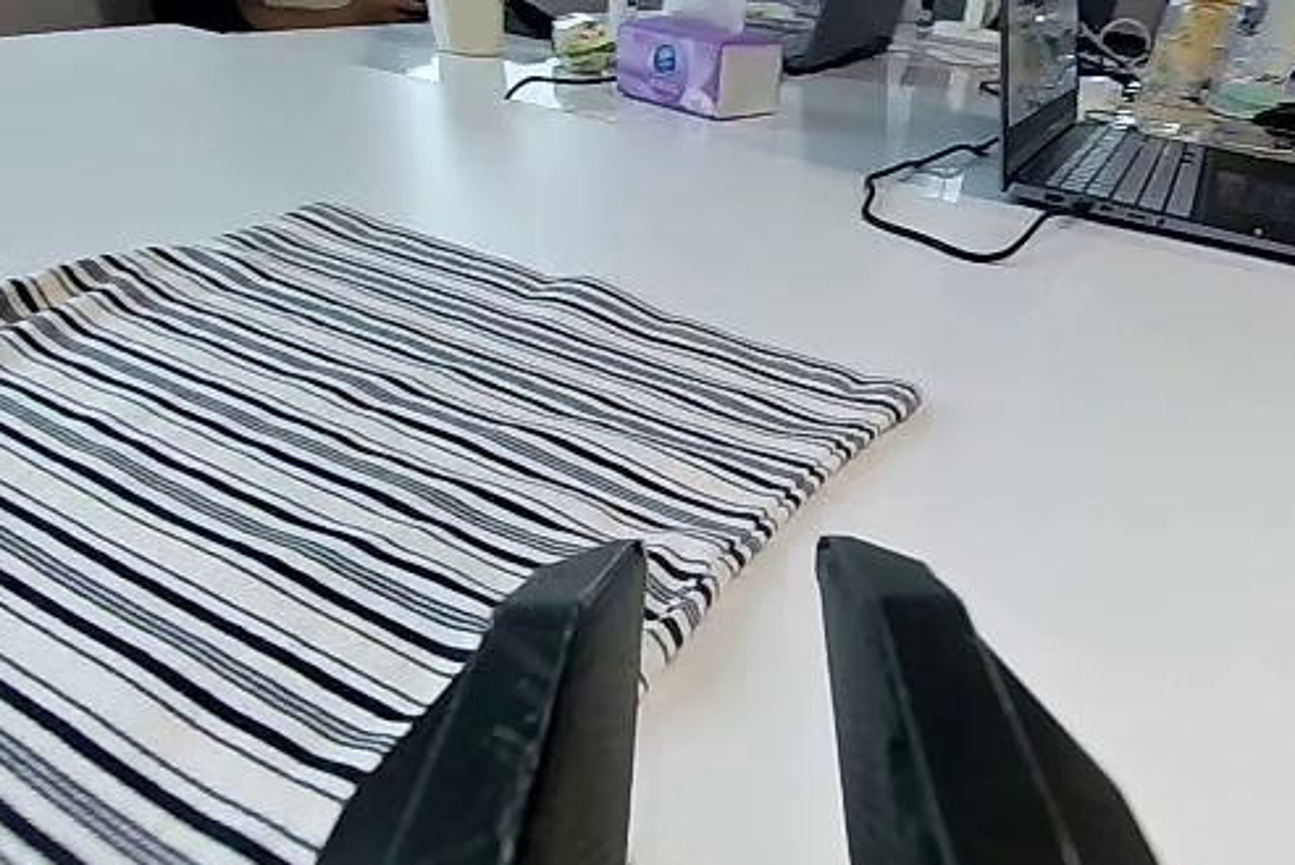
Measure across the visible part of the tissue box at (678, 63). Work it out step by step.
Real span ~ 15.0 cm
Edges: (618, 50), (779, 85)
Span in the image = sqrt((779 - 618)**2 + (85 - 50)**2) = 165 px
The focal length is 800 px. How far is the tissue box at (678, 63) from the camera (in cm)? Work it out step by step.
Depth = focal length * real span / span in the image = 800 * 15.0 / 165 = 72.7 cm
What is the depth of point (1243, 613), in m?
0.24
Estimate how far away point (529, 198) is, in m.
0.48
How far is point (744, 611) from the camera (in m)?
0.22
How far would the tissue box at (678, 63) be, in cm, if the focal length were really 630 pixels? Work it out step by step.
Depth = focal length * real span / span in the image = 630 * 15.0 / 165 = 57.3 cm
